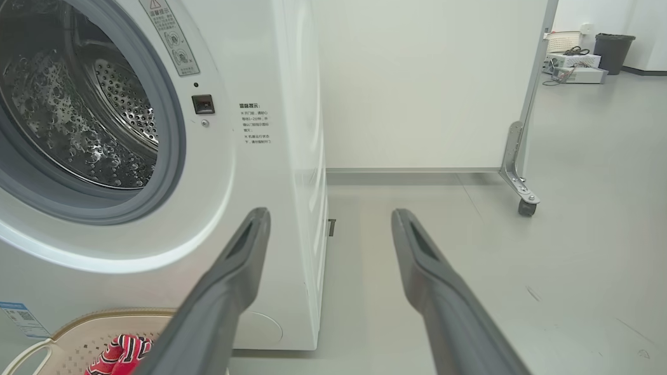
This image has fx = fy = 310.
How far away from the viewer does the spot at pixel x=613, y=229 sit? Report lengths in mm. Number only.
778
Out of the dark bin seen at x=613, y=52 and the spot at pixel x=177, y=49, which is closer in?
spot at pixel x=177, y=49
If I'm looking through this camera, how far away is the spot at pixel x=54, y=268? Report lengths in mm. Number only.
409
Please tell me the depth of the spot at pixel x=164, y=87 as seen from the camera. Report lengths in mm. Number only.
314
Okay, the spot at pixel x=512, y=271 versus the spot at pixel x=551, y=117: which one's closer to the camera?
spot at pixel x=512, y=271
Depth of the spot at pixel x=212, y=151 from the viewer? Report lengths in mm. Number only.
337
